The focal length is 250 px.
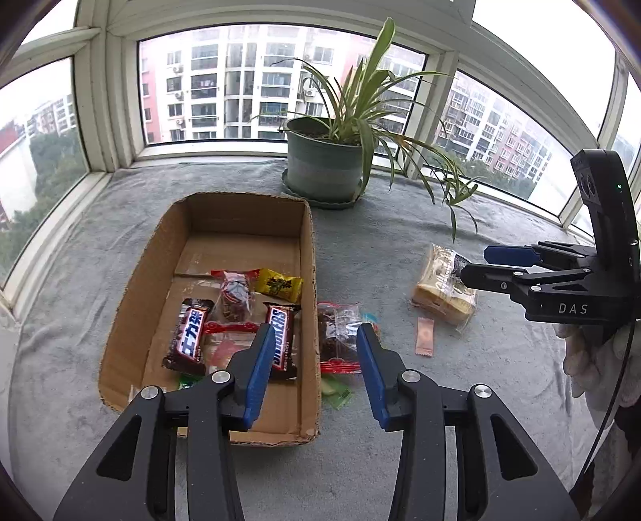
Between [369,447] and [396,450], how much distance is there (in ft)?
0.091

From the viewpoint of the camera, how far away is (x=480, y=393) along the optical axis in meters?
0.061

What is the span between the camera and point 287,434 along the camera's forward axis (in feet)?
0.556

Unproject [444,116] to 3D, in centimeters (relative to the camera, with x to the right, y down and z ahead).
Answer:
(30.5, -35.8, 45.0)

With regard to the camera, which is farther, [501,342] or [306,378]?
[501,342]

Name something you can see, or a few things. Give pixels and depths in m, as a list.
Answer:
- cardboard box (309, 257): 0.243 m

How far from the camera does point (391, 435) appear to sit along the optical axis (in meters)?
0.181

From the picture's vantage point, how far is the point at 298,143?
31.7cm

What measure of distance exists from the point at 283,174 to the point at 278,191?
3.9 cm

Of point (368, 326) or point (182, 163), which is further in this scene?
point (182, 163)

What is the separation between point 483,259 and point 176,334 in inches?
18.71

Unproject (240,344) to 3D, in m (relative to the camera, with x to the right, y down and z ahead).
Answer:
(-0.070, 0.072, 0.211)

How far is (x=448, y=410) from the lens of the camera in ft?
0.202

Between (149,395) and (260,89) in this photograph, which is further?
(260,89)

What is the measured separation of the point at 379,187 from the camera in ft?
1.544

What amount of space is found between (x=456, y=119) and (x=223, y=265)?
60.7 centimetres

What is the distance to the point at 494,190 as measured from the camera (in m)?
0.598

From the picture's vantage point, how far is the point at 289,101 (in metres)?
0.433
